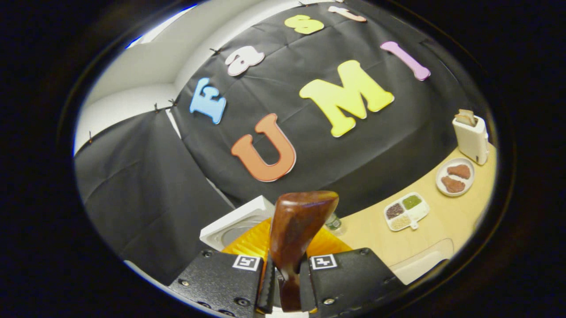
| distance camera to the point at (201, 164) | 76.3 cm. |
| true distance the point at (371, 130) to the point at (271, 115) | 46.5 cm. |
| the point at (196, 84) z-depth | 72.5 cm. |
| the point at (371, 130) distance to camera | 52.4 cm. |
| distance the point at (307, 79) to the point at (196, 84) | 77.4 cm. |
